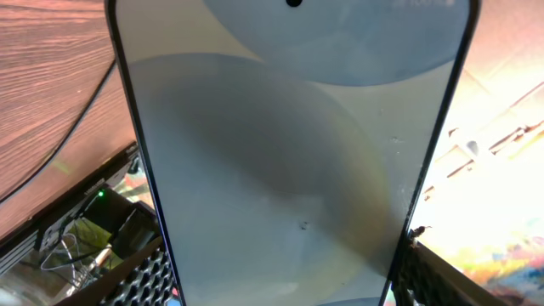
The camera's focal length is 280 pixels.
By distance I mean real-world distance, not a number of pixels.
- Checking: how far is the point at column 219, row 87 from the point at column 348, row 166?
- 0.04 m
- Checking: how far is the point at column 472, row 192 from the point at column 209, row 106?
- 1.16 m
- Checking: how far is the point at column 453, row 127 from the point at column 529, row 196?
- 0.37 m
